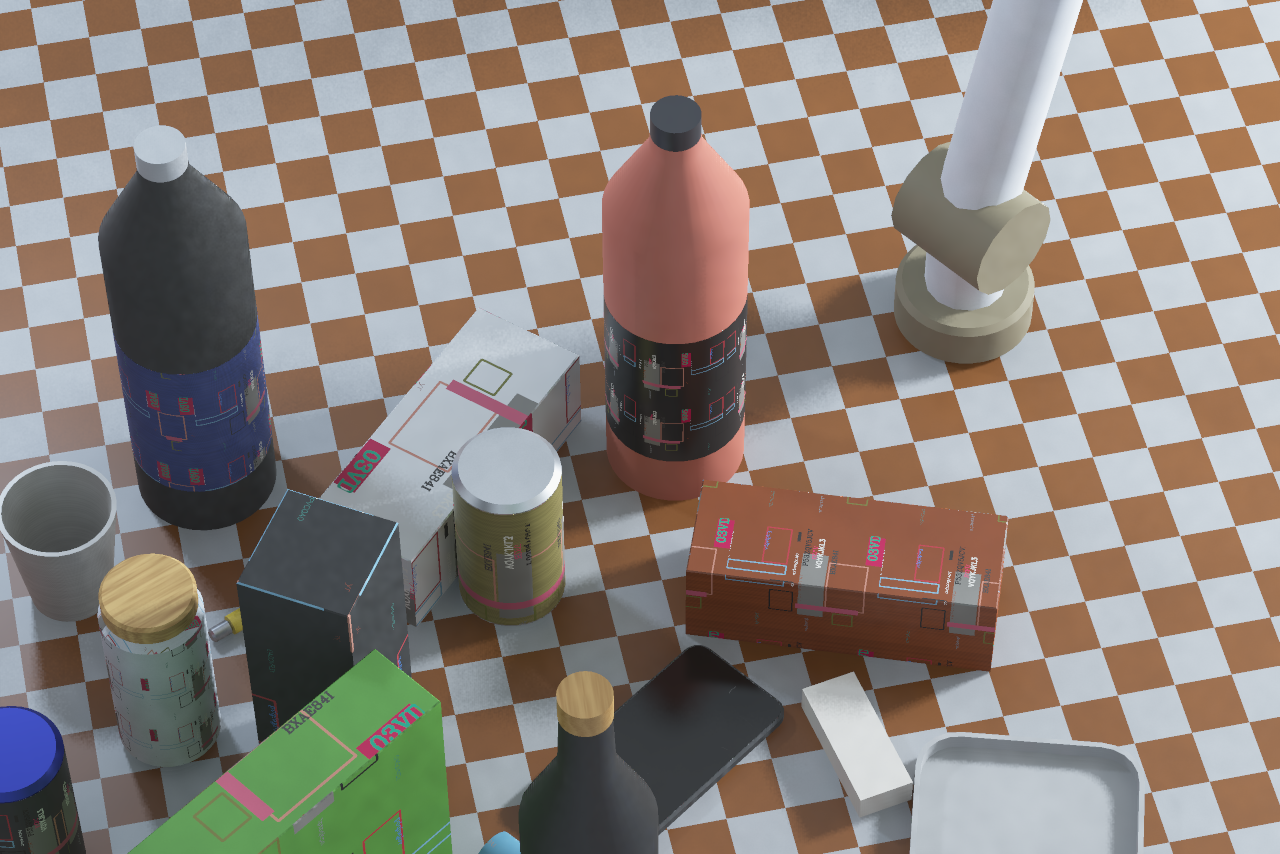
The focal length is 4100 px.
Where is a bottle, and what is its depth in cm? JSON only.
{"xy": [675, 309], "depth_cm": 244.3}
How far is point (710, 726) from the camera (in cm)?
247.3
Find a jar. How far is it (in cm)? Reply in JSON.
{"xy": [159, 660], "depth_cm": 237.4}
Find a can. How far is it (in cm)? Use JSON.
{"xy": [509, 526], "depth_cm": 244.5}
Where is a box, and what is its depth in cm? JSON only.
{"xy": [435, 427], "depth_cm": 254.1}
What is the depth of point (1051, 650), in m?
2.516
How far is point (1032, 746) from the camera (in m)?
2.462
